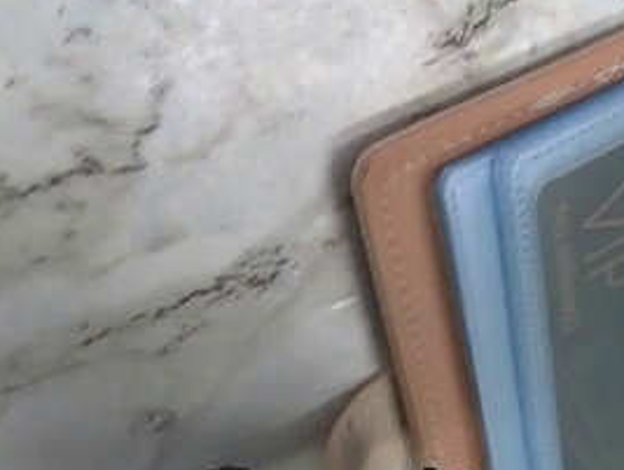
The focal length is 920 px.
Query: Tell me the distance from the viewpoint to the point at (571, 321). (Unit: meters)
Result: 0.151
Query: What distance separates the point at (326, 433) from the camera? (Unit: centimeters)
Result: 15.4
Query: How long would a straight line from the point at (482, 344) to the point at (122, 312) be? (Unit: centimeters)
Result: 5.7
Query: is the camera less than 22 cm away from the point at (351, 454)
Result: Yep
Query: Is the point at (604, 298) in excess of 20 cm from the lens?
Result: Nope
